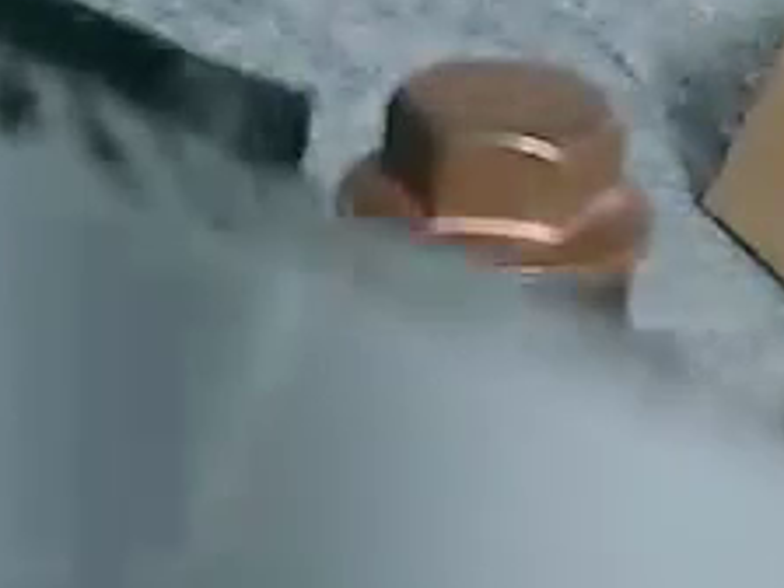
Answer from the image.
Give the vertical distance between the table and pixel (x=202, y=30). 0.0 inches
